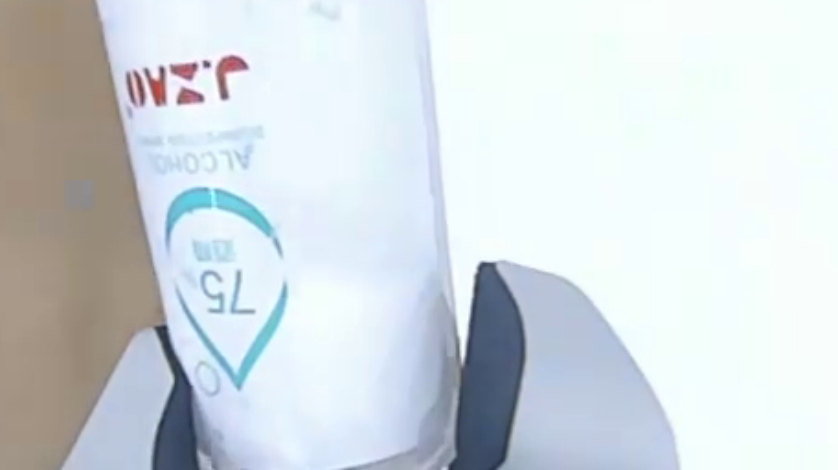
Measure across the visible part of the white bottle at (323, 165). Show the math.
Physical span ≈ 3.4 cm
Opposite edges: (140, 197), (434, 146)
Span in pixels = sqrt((434 - 140)^2 + (197 - 146)^2) = 298 px
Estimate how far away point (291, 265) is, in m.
0.10
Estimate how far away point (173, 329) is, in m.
0.11
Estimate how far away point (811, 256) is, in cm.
31.4
